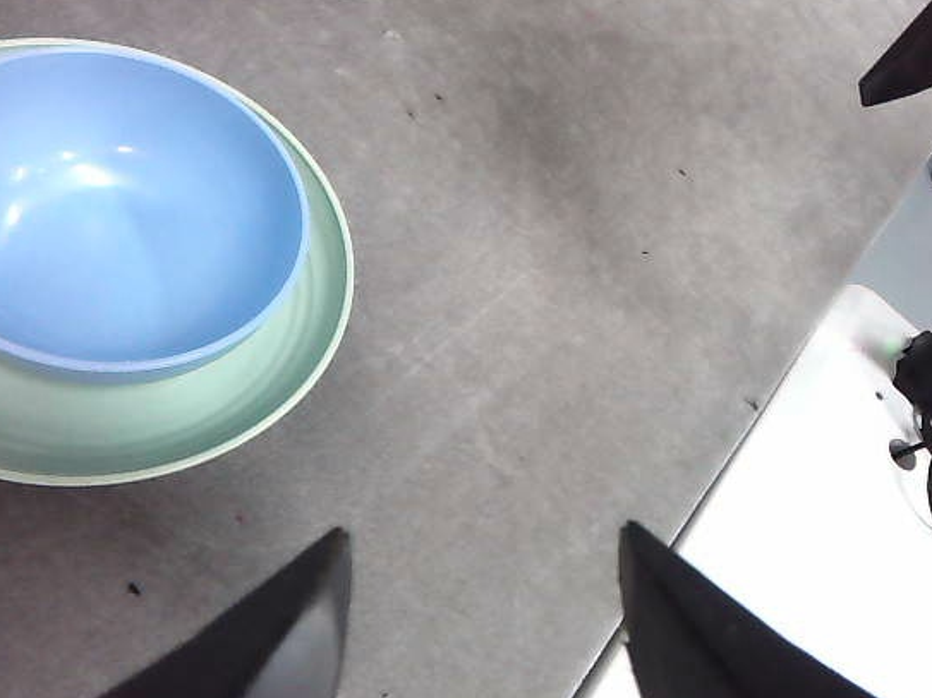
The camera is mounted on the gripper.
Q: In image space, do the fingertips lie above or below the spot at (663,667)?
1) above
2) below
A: 1
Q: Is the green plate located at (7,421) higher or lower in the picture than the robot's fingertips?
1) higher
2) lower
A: 1
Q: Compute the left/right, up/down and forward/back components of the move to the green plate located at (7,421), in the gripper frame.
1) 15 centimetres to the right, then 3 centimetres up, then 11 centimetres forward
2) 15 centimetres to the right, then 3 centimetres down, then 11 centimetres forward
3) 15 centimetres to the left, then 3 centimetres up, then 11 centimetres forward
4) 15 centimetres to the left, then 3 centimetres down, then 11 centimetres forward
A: 4
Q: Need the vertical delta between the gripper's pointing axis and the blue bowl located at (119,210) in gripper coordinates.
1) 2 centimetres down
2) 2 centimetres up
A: 2
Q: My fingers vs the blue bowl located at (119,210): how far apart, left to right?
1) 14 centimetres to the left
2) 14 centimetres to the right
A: 1
